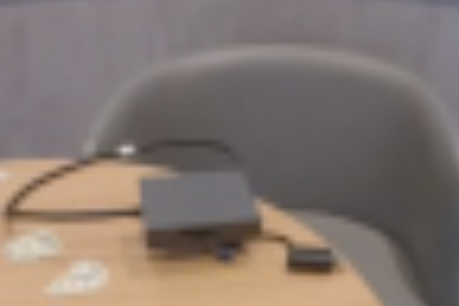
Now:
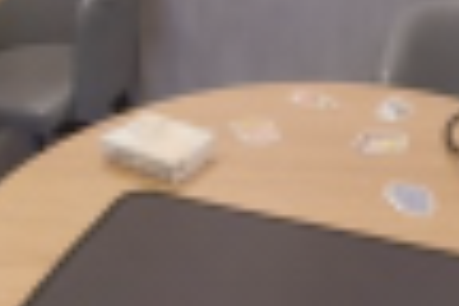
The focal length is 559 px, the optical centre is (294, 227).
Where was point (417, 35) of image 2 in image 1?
[135, 103]
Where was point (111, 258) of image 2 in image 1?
out of view
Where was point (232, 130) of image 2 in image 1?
out of view
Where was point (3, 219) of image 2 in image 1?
out of view
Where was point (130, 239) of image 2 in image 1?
out of view
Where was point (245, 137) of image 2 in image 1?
out of view
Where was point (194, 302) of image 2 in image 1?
out of view
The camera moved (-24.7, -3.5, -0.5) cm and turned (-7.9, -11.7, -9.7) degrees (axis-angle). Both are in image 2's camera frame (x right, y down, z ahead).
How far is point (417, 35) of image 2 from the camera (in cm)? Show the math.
Match in image 1: (135, 103)
Lens distortion: too large to triangulate
Depth by eye ≈ 93.6 cm
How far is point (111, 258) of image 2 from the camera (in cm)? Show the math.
Match in image 1: out of view, so can't triangulate
Depth by eye ≈ 27.8 cm
